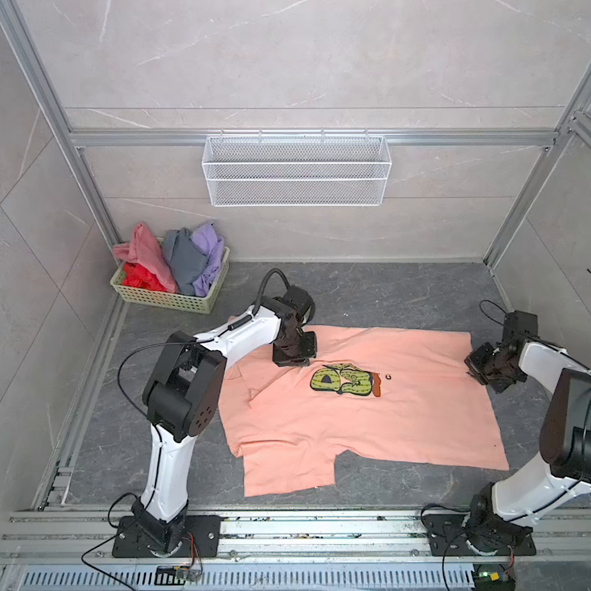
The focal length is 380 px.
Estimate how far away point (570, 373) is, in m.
0.50
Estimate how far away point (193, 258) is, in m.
1.06
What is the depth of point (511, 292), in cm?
120.2
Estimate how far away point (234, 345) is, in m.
0.59
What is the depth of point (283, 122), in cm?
91.8
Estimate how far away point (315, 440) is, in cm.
86.6
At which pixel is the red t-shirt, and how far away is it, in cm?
(134, 275), 101.1 cm
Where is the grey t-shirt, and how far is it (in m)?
(185, 261), 1.090 m
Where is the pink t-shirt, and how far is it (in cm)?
(145, 250), 107.3 cm
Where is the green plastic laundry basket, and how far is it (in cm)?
(203, 304), 105.2 cm
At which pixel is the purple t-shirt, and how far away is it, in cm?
(205, 239), 108.1 cm
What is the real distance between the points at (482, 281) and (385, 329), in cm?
37.7
